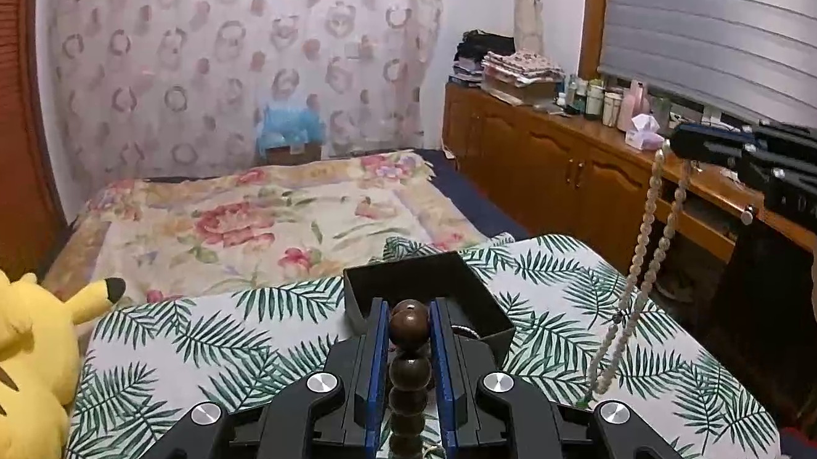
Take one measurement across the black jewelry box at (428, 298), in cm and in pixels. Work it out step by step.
Real size ~ 16.5 cm
Edges: (344, 279), (506, 316)
Size in the image = sqrt((506 - 344)**2 + (316 - 279)**2) = 166 px
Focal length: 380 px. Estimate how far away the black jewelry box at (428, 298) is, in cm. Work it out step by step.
Distance from the camera = focal length * real size / size in the image = 380 * 16.5 / 166 = 37.8 cm
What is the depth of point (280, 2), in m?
1.711
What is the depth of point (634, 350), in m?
0.360
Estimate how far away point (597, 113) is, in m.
1.667
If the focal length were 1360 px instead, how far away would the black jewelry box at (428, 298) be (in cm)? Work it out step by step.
Distance from the camera = focal length * real size / size in the image = 1360 * 16.5 / 166 = 135.2 cm
